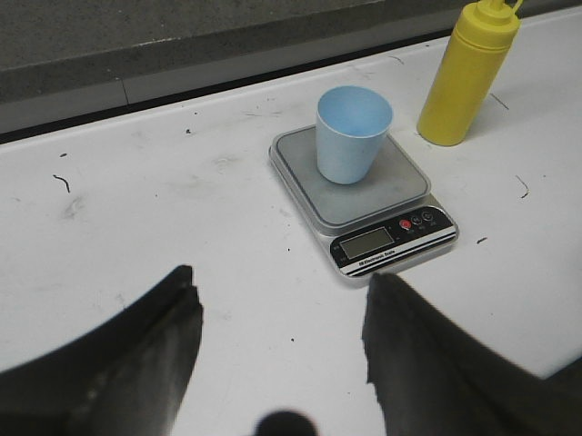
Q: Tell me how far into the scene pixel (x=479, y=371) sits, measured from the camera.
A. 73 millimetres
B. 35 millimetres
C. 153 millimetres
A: A
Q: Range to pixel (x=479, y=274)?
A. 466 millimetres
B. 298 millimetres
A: A
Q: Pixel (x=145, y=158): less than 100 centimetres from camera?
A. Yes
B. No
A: A
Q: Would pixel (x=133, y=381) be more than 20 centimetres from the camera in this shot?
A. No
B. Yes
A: A
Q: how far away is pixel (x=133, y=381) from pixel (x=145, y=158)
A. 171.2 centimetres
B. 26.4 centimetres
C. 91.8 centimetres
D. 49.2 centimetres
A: D
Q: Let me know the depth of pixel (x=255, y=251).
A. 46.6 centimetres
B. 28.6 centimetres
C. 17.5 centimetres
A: A
